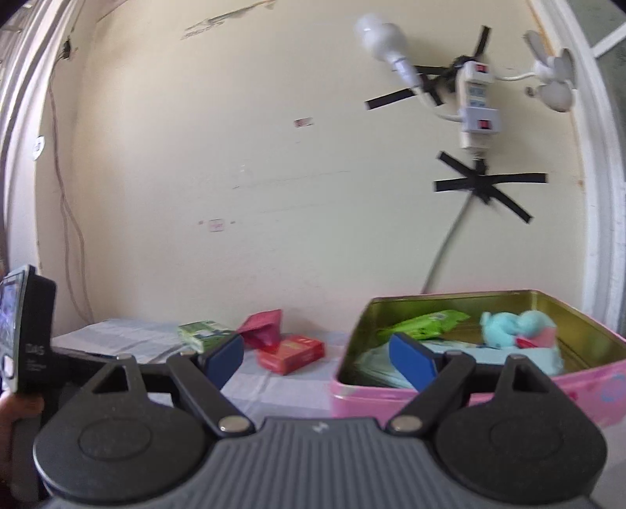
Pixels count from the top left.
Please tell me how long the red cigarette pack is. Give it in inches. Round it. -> 4in
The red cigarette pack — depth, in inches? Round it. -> 16in
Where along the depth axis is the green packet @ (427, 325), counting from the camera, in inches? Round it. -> 14in
